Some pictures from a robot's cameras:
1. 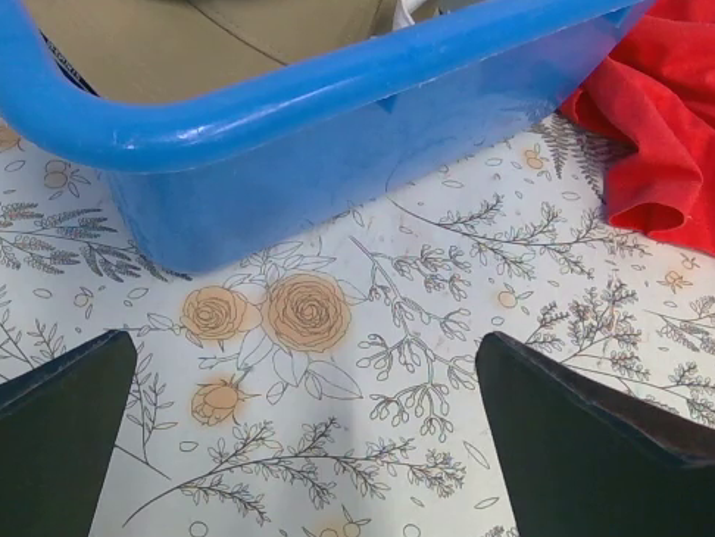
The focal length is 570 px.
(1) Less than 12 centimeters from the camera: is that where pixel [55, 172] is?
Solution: nope
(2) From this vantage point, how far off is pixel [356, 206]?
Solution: 28.4 centimeters
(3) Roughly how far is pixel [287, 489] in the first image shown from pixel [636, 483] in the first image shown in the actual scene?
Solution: 15.8 centimeters
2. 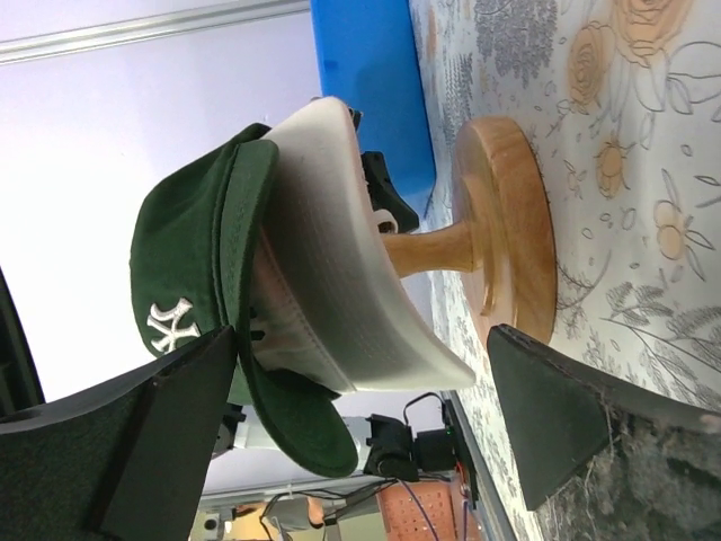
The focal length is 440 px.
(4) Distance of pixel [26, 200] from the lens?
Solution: 93.0 centimeters
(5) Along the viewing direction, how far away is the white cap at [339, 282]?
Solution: 17.3 centimeters
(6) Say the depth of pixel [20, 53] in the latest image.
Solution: 85.0 centimeters
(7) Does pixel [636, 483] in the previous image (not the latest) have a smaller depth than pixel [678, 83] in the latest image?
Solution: yep
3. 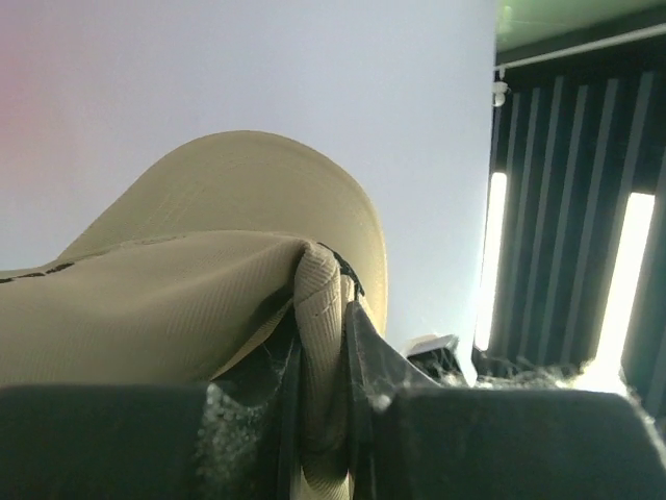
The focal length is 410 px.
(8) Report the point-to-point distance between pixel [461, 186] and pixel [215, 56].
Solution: 51.7 centimeters
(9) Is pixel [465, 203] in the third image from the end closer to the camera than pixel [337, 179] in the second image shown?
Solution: nope
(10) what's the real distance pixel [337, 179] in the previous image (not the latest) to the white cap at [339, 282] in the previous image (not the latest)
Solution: 3.9 centimeters
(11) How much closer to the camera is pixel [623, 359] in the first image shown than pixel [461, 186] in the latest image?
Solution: 55.2 centimeters
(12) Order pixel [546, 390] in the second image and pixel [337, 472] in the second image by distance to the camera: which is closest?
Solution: pixel [546, 390] in the second image
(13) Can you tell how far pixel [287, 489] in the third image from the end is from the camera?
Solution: 21.5 centimeters
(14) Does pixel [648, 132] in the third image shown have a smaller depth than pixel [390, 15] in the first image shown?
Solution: nope
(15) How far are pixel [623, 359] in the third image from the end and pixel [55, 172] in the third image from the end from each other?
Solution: 28.3 centimeters
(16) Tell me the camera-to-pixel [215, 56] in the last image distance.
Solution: 64.9 centimeters
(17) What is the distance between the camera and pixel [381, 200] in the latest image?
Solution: 78.9 centimeters
